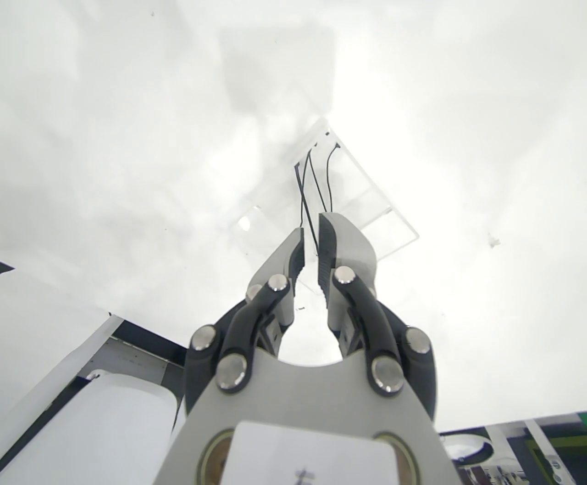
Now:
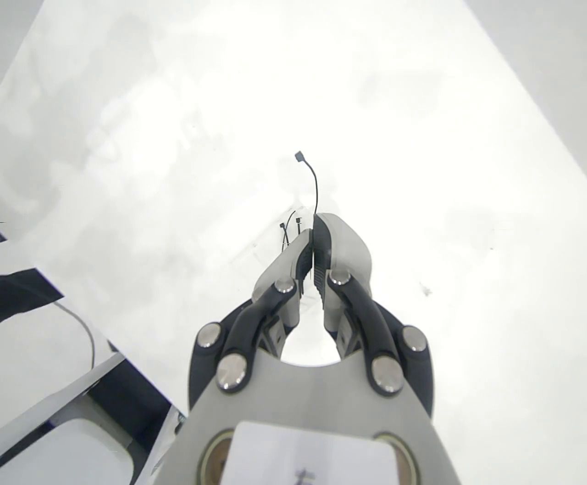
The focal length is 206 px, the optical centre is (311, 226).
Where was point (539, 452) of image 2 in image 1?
[551, 367]
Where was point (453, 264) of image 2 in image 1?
[544, 207]
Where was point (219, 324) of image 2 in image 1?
on the gripper
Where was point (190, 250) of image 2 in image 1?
[165, 208]
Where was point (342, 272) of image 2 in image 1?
moved
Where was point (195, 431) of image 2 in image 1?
on the gripper
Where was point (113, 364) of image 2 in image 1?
hidden
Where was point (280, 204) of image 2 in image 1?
[294, 128]
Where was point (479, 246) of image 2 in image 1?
out of view
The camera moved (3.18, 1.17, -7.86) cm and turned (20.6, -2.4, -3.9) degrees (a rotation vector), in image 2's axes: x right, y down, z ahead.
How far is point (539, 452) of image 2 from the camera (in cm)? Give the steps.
Match in image 1: (551, 367)
Lens distortion: too large to triangulate
Depth: about 25.5 cm
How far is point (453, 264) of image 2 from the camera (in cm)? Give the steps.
Match in image 1: (544, 207)
Lens distortion: small
Without the rotation = (544, 207) rotated by (-20.6, 2.4, 3.9) degrees = (575, 302)
Shift in x = 575 - 453 = 122 px
Pixels from centre = 575 - 311 = 264 px
Depth = (focal length * move right - pixels from centre * move ahead) / shift = (206 * 3.18 - 264 * (-7.86)) / 122 = (655.08 - (-2075.04)) / 122 = 2730.12 / 122 = 22.4 cm
